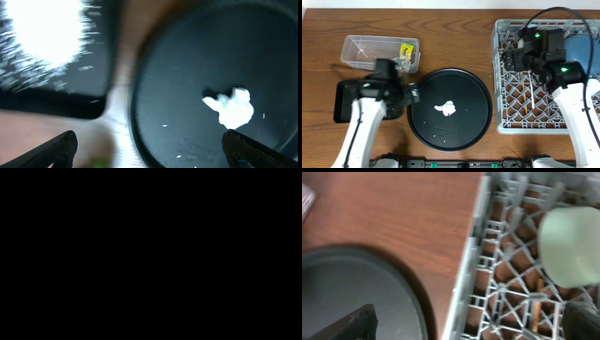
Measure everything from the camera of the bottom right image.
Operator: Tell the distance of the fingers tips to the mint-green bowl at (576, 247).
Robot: 18.7 centimetres
